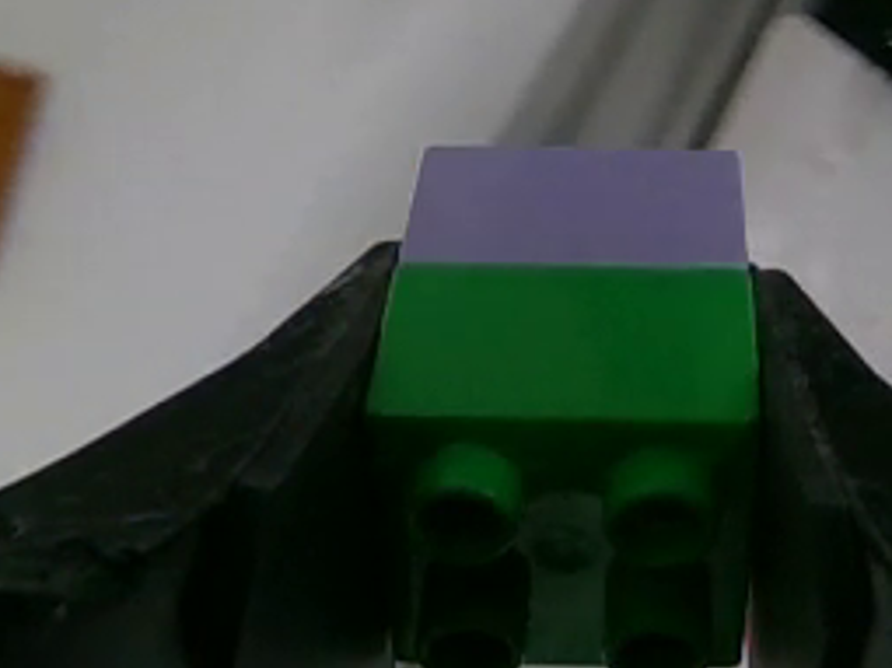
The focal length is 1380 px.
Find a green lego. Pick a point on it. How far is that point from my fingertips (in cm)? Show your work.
Where the fingertips would meet: at (577, 289), depth ≈ 14.9 cm
Green lego: at (557, 410), depth ≈ 10.8 cm
Forward = object depth − fingertip depth = 10.8 − 14.9 = -4.1 cm
Right of the fingertips ≈ 0.0 cm
Down from the fingertips ≈ 0.5 cm
Straight-line distance = √(forward² + right² + down²) = √((-4.1)² + 0.0² + 0.5²) = 4.1 cm
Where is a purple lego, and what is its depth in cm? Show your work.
Position in the image: (498, 208)
Edge pixels: (415, 205), (743, 210)
Apparent span = √((743 − 415)² + (210 − 205)²) = 328 px
Actual span ≈ 3.1 cm
Distance from the camera = focal length × actual span / apparent span = 1380 × 3.1 / 328 = 13.0 cm
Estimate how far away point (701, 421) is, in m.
0.11
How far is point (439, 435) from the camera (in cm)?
10.9
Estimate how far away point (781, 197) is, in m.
0.50
